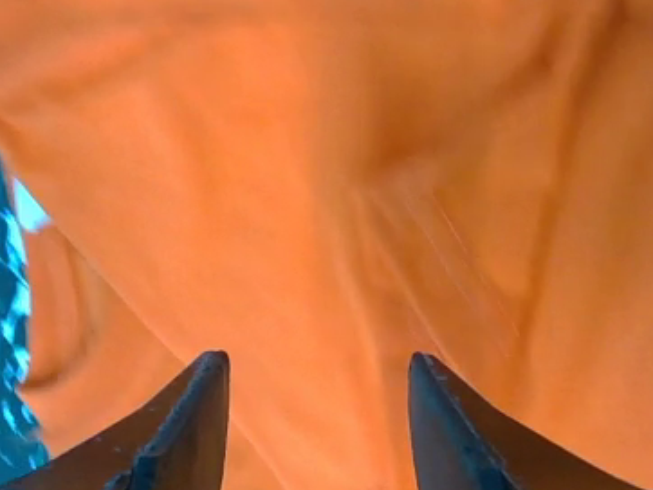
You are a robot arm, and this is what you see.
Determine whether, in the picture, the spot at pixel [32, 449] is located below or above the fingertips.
Below.

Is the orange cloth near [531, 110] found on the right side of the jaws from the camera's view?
Yes.

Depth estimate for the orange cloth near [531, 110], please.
Approximately 17.3 cm.

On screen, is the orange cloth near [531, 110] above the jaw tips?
Yes.

